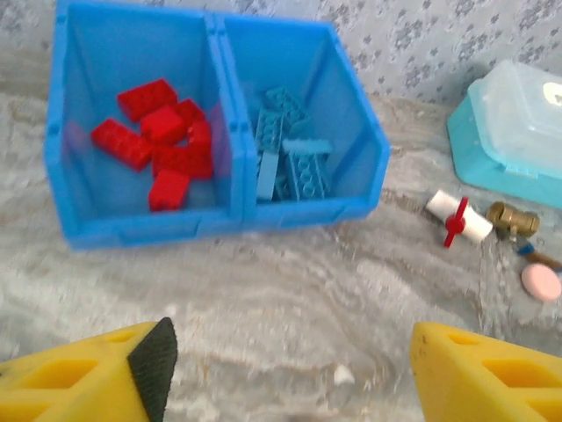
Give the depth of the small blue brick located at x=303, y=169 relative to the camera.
38.9 cm
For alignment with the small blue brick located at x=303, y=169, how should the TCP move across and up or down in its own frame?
1.6 cm to the right, 5.3 cm down
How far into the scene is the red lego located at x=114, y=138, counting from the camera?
37.8 cm
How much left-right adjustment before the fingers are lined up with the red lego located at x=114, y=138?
19.4 cm to the left
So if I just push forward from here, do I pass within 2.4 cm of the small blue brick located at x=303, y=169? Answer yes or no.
No
